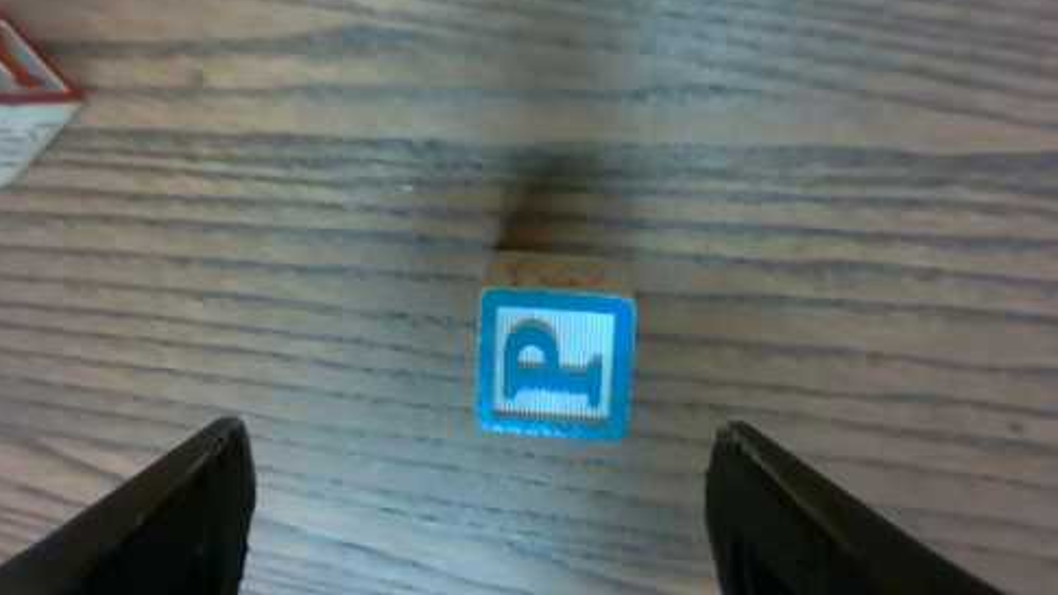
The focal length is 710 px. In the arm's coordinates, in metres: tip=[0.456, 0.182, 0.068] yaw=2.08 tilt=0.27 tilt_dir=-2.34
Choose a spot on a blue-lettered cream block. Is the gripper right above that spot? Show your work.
Blue-lettered cream block: at (557, 319)
Going straight down, the gripper lands at: (492, 350)
Gap right in the image ≈ 0.012 m
Gap up in the image ≈ 0.007 m
Image right, in the arm's axes = (cos(yaw), sin(yaw)) = (cos(2.08), sin(2.08)) = (-0.487, 0.873)
Image up, in the arm's axes = (-sin(yaw), cos(yaw)) = (-0.873, -0.487)
Move = gap right × image right + gap up × image up = 0.012 × (-0.487, 0.873) + 0.007 × (-0.873, -0.487) = (-0.012, 0.007) m
Target = tip + move = (0.456, 0.182) + (-0.012, 0.007) = (0.444, 0.189) m
Distance to move = √((-0.012)² + 0.007²) = 0.014 m
Lined up (within 0.02 m)? 0.014 < 0.02, so yes
